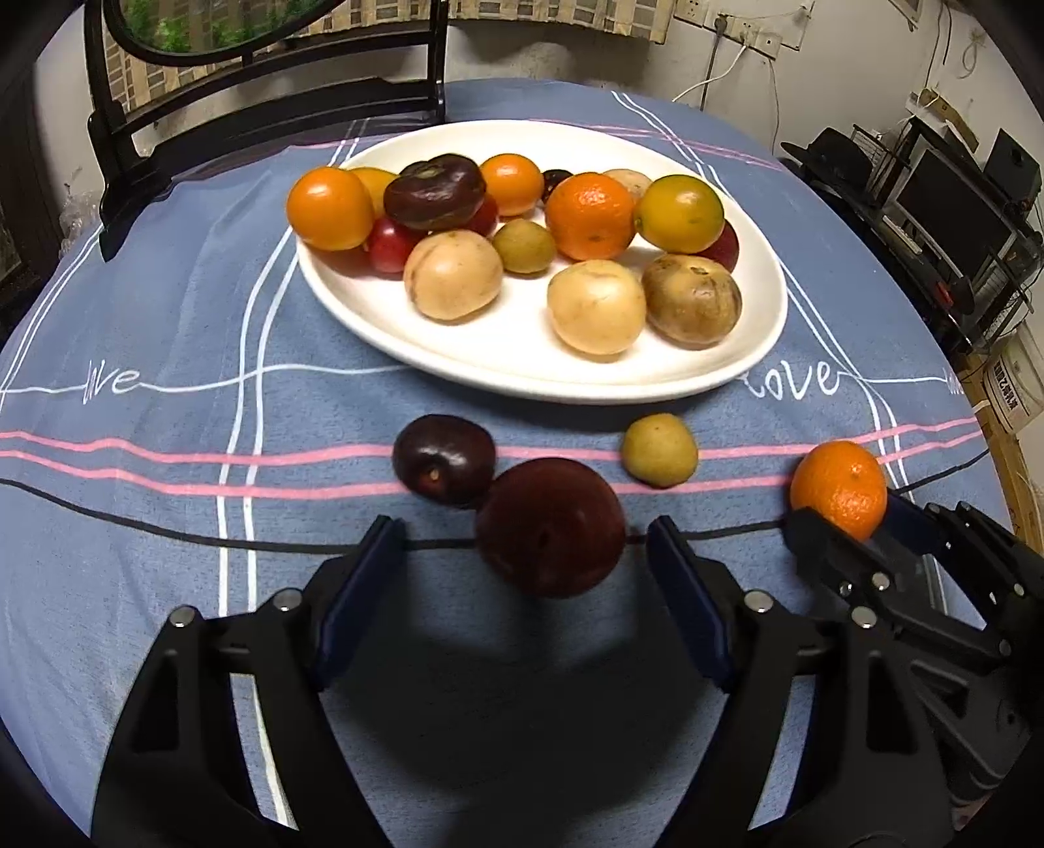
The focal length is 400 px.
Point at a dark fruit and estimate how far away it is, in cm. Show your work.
Pixel: (549, 522)
Edges: (491, 486), (613, 567)
Size in the image = sqrt((613 - 491)^2 + (567 - 486)^2) = 146 px
Real size ≈ 3.8 cm
Depth = focal length * real size / size in the image = 400 * 3.8 / 146 = 10.4 cm
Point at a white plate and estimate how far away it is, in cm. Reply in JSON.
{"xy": [509, 351], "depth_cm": 15.7}
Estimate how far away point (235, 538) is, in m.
0.11
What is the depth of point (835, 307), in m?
0.20
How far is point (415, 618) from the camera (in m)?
0.11
